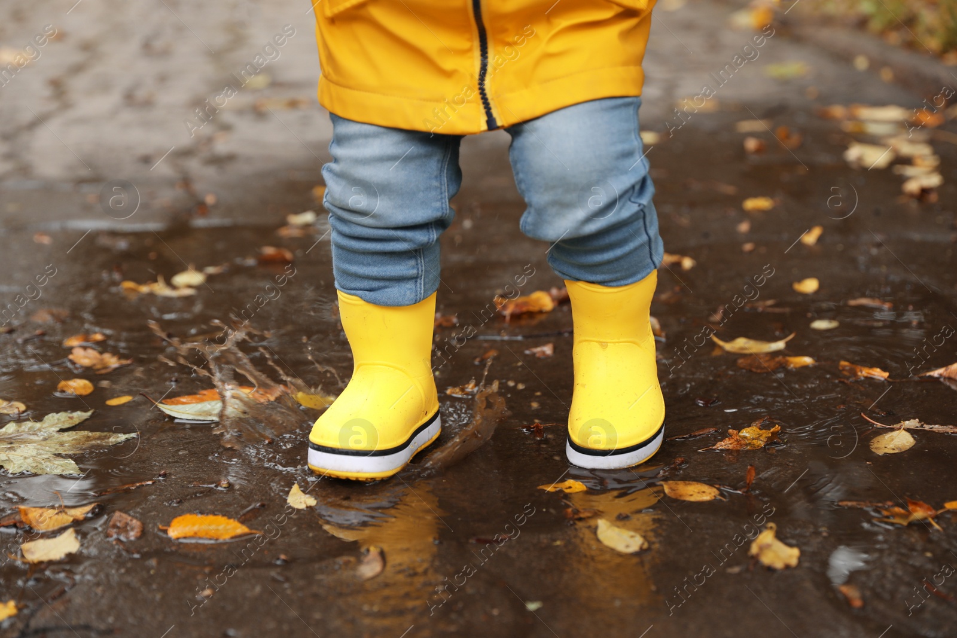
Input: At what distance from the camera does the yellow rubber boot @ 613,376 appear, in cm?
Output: About 123.7 centimeters.
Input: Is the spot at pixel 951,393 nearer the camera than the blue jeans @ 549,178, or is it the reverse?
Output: The blue jeans @ 549,178.
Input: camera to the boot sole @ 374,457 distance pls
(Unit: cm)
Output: About 120.1 centimeters.
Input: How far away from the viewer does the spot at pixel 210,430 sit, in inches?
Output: About 51.5 inches.
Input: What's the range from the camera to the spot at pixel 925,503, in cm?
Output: About 112.9 centimeters.
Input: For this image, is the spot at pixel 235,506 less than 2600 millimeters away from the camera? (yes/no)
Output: Yes.
